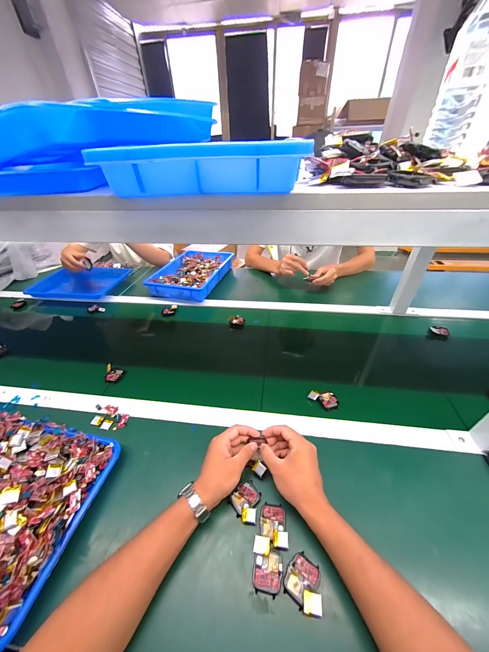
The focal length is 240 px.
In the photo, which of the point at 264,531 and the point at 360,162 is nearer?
the point at 360,162

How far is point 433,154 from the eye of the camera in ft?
0.890

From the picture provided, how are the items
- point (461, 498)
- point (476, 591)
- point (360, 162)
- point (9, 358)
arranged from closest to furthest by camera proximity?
1. point (360, 162)
2. point (476, 591)
3. point (461, 498)
4. point (9, 358)

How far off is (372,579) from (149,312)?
40.89 inches

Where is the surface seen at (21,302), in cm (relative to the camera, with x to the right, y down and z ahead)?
(-81.9, -8.8, 86.5)

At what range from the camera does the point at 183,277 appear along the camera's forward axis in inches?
38.11

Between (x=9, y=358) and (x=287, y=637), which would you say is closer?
(x=287, y=637)

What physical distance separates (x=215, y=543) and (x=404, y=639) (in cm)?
23.1

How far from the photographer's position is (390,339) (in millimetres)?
813

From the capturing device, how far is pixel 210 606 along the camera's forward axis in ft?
0.976

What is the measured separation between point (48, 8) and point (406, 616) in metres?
3.076

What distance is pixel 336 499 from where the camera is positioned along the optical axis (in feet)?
1.324

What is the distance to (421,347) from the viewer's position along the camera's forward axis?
2.377 ft

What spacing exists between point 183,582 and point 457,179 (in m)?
0.586

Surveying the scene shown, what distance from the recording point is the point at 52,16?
158.7 centimetres

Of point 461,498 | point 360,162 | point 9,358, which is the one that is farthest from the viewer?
point 9,358

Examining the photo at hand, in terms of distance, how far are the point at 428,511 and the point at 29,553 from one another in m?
0.575

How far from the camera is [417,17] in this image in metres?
1.598

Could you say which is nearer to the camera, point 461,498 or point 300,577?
point 300,577

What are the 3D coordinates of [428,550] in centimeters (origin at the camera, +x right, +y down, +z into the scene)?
(26.1, 31.9, 33.4)

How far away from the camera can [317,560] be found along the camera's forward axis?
12.95 inches

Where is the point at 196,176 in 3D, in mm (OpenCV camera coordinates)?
(-49, -150, 236)

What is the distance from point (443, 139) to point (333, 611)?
709 mm
